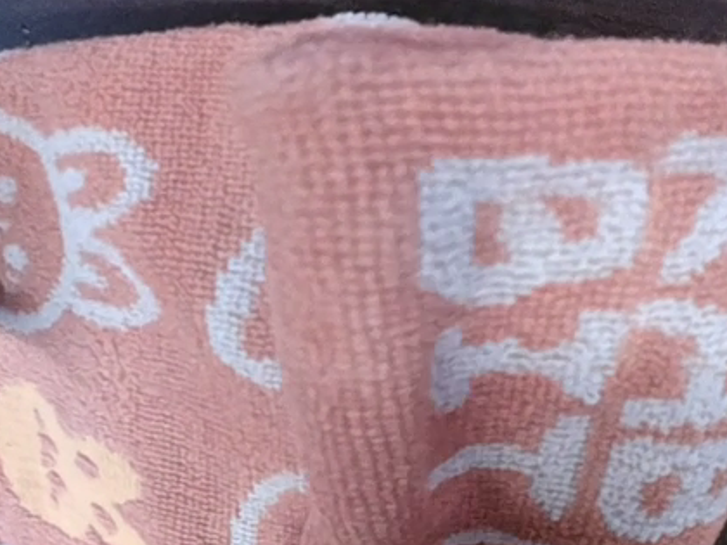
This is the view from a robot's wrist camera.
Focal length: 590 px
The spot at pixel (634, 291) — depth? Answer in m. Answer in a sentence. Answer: From the lens, the spot at pixel (634, 291) is about 0.064 m away.
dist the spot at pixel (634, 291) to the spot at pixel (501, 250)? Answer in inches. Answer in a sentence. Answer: A straight line from the spot at pixel (634, 291) to the spot at pixel (501, 250) would be 0.7 in long.
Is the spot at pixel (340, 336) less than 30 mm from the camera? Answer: No.
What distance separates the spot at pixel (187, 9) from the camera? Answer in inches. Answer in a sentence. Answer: From the lens, the spot at pixel (187, 9) is about 4.2 in away.
